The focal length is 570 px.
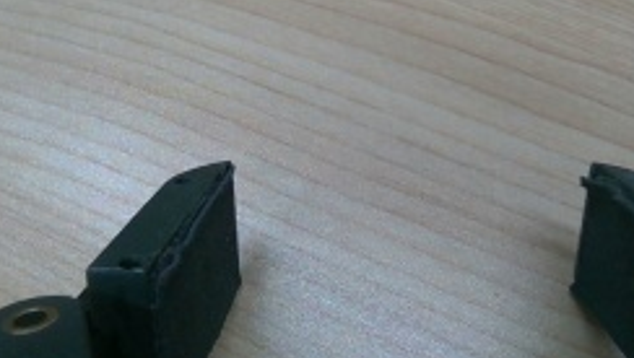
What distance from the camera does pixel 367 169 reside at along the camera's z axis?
0.382 ft

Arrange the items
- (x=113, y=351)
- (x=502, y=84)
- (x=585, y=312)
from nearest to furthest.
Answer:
(x=113, y=351), (x=585, y=312), (x=502, y=84)

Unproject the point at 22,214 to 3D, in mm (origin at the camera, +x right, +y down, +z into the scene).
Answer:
(-59, 7, 117)

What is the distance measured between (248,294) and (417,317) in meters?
0.031

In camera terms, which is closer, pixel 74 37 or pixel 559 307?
pixel 559 307

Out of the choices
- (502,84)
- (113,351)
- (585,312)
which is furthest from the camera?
(502,84)

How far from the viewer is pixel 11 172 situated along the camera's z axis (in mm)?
122

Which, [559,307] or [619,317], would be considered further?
[559,307]

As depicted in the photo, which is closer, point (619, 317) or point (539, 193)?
point (619, 317)

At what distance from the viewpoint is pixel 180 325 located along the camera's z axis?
7.1cm

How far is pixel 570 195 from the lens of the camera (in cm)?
11.0

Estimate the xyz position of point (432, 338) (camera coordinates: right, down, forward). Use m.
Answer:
(0.021, 0.028, 0.099)

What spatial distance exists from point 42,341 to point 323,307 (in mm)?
52

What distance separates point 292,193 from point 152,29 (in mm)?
58

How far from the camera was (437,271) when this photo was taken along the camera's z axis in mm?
105

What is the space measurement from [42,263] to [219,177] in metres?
0.048

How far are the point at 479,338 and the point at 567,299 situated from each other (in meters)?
0.018

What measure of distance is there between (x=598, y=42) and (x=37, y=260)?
130mm

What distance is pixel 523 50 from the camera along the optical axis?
12.9 centimetres

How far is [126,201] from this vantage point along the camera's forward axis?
0.384 feet

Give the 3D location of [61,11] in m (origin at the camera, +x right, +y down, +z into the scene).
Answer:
(-0.064, -0.042, 0.145)

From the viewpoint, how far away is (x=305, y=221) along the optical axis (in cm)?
11.2

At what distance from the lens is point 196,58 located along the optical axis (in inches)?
5.29
